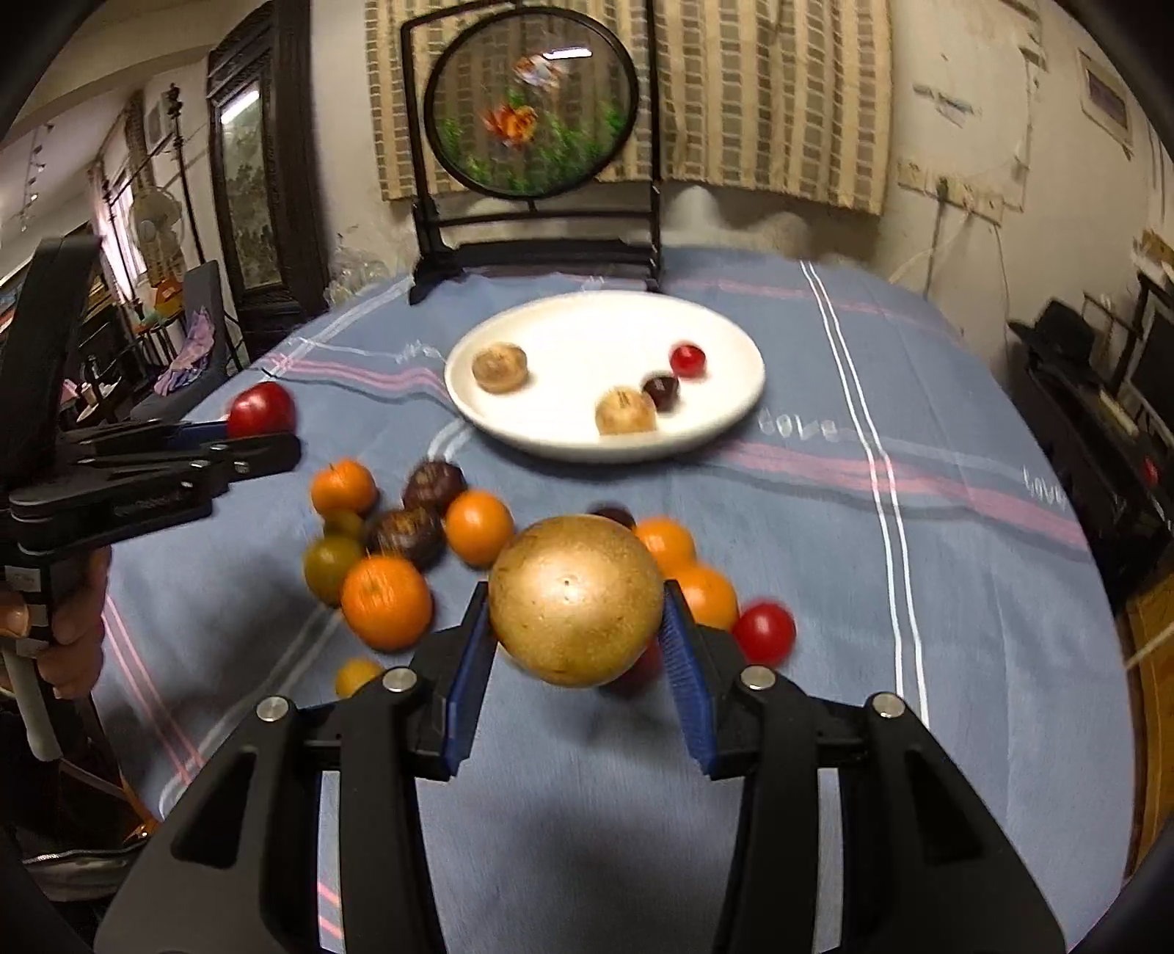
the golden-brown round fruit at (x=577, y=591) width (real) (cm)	4.2
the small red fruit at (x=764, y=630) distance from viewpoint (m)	0.177
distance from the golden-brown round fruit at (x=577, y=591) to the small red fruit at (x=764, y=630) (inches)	4.7
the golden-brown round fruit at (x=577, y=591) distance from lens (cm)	10.0
